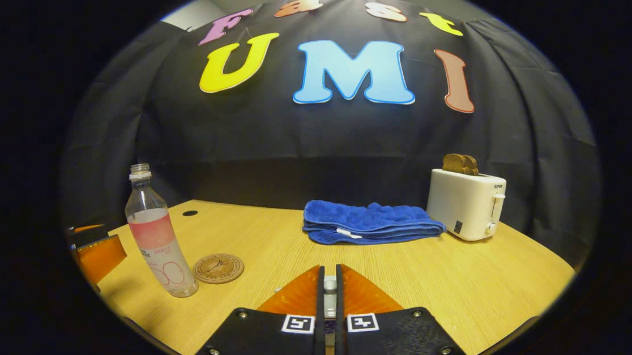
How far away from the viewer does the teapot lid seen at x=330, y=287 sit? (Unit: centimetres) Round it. Looks like 10 cm.
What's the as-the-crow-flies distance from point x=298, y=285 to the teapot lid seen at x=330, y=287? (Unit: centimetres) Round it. Around 2 cm, point to point.
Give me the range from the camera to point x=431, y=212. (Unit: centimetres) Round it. 44 cm.
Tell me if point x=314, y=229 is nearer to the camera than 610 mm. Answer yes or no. yes
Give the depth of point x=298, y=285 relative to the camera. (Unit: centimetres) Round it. About 10 cm from the camera.
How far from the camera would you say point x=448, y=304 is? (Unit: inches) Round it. It's about 5 in away.
